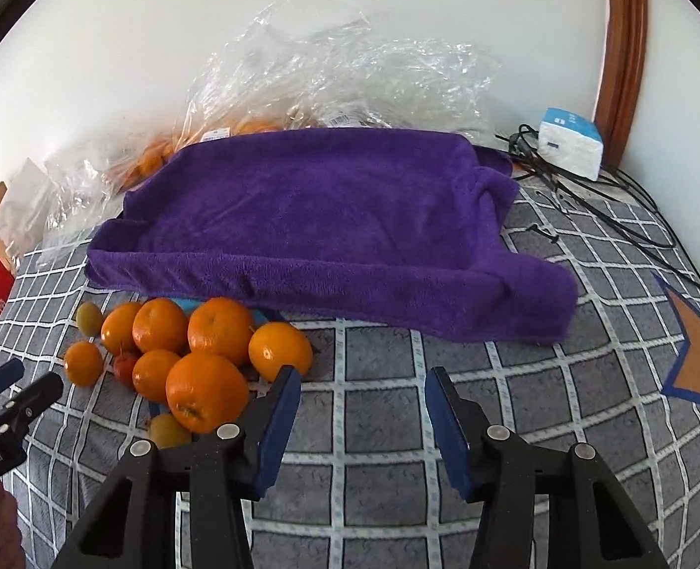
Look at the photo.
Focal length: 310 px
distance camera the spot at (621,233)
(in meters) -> 0.216 meters
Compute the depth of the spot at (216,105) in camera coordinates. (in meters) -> 0.353 meters
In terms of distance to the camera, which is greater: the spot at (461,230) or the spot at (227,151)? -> the spot at (227,151)
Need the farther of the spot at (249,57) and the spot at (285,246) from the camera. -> the spot at (249,57)
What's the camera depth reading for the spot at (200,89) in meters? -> 0.340 meters
